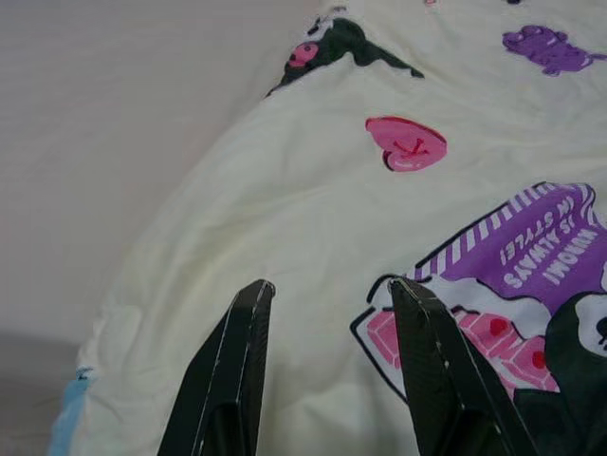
(1) From this vantage point, how far off is the surface at (427, 104)?
Solution: 0.367 m
(2) what is distance of the surface at (389, 399) to the camera
Solution: 0.174 m
(3) what depth is the surface at (418, 426) at
Solution: 0.086 m
(4) What's the range from the camera to the surface at (380, 164)?
Solution: 0.294 m
